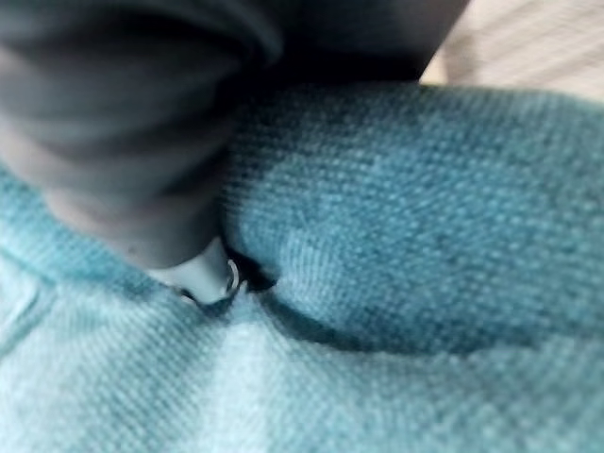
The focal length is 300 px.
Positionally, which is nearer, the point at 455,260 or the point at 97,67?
the point at 97,67

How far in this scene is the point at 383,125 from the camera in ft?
0.276

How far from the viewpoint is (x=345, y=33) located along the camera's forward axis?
7.6 cm

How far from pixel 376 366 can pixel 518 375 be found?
2.9 centimetres

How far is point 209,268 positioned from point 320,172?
45mm

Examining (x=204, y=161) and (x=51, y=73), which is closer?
(x=51, y=73)

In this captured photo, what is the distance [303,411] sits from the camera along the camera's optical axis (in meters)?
0.080

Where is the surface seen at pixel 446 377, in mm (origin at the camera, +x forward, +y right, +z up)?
(68, 36, -31)

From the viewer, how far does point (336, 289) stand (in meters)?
0.082

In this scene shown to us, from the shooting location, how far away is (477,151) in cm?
7.4

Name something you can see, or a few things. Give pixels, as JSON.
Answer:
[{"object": "cushion", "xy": [424, 217]}]

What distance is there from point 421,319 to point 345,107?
60 millimetres

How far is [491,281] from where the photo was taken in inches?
2.65

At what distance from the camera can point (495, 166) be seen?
0.073 metres

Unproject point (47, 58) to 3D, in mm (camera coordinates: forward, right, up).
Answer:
(45, -37, 28)

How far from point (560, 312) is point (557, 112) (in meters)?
0.044

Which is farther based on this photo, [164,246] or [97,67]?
[164,246]

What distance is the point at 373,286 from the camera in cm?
7.9
